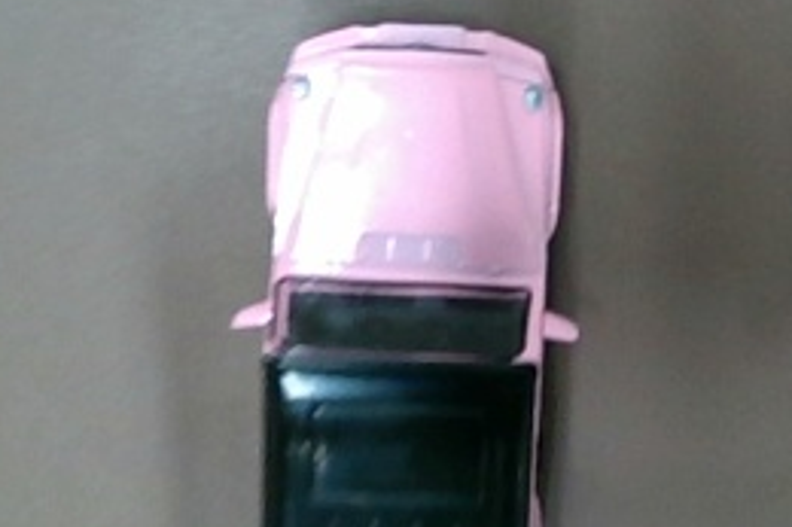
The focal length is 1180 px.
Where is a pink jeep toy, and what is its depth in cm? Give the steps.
Pixel: (406, 327)
Edge pixels: (265, 403), (539, 396)
Size in the image = √((539 − 265)² + (403 − 396)²) = 274 px
Real size ≈ 4.2 cm
Depth = focal length × real size / size in the image = 1180 × 4.2 / 274 = 18.1 cm
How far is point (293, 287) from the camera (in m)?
0.189
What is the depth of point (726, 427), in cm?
23.4
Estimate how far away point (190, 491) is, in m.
0.234
